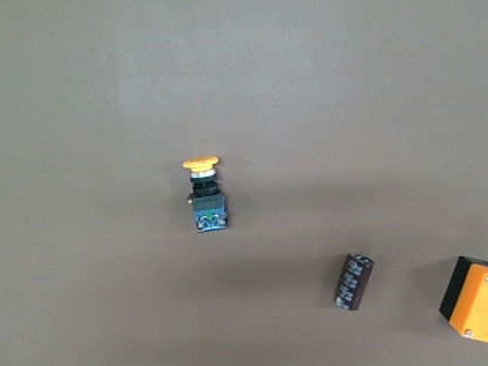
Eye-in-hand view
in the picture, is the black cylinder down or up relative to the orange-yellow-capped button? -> down
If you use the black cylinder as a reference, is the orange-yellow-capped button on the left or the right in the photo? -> left
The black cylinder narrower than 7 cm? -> yes
